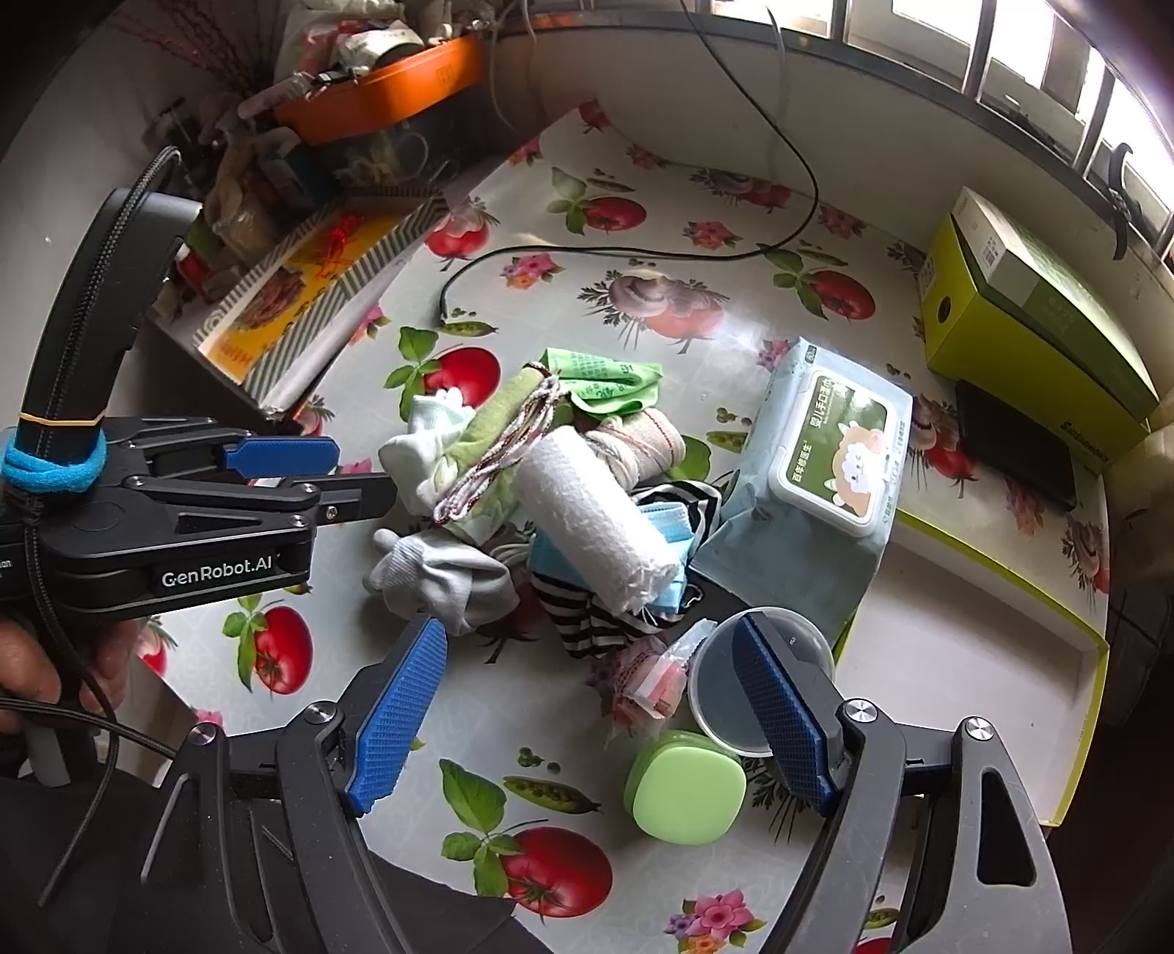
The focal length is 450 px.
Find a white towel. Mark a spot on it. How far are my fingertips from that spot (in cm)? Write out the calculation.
Where the fingertips would meet: at (590, 622), depth ≈ 12.9 cm
White towel: at (564, 485), depth ≈ 22.3 cm
Forward = object depth - fingertip depth = 22.3 - 12.9 = 9.4 cm
Right of the fingertips ≈ -1.2 cm
Down from the fingertips ≈ -4.3 cm
Distance = sqrt(forward^2 + right^2 + down^2) = sqrt(9.4^2 + (-1.2)^2 + (-4.3)^2) = 10.4 cm
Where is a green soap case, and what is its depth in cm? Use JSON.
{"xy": [687, 789], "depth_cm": 16.5}
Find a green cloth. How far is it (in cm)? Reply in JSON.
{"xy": [605, 385], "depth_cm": 30.0}
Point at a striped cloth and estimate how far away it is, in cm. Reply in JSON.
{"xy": [588, 630], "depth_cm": 23.8}
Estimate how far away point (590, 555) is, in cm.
20.7
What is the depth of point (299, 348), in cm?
38.7
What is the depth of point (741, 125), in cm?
35.3
